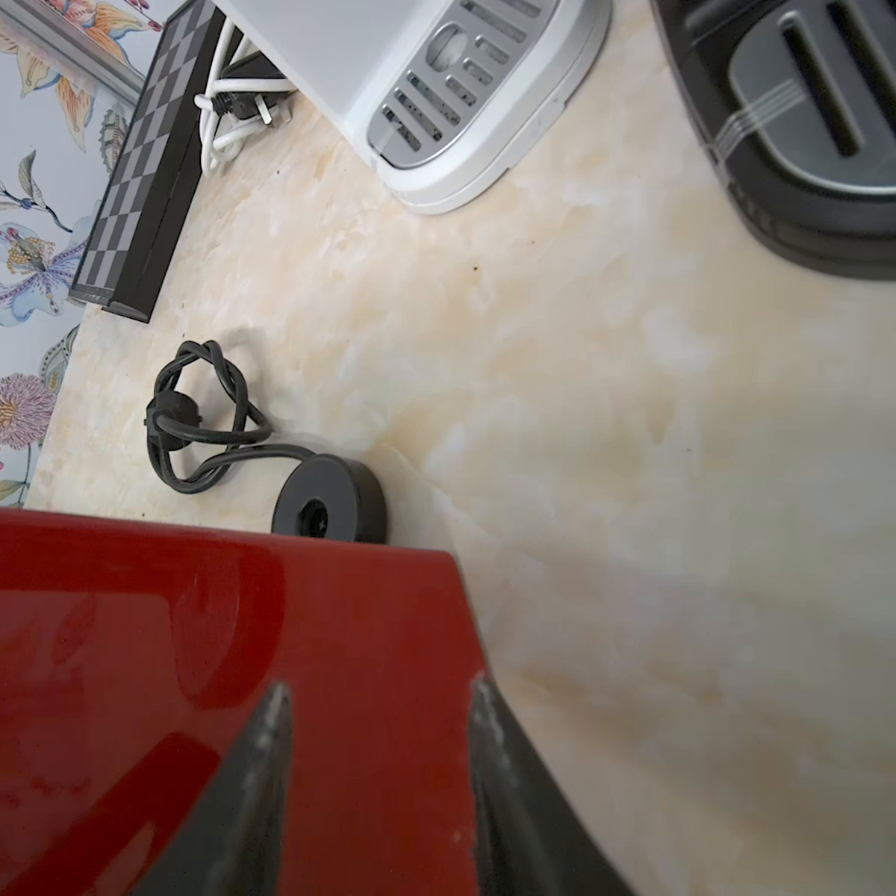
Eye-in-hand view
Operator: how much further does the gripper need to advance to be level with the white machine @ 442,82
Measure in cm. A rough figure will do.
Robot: 20cm
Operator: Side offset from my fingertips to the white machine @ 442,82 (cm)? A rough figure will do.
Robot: right by 3cm
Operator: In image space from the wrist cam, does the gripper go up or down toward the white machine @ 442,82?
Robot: up
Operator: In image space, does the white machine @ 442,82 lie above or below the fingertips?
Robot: above
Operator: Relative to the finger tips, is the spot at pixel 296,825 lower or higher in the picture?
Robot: lower
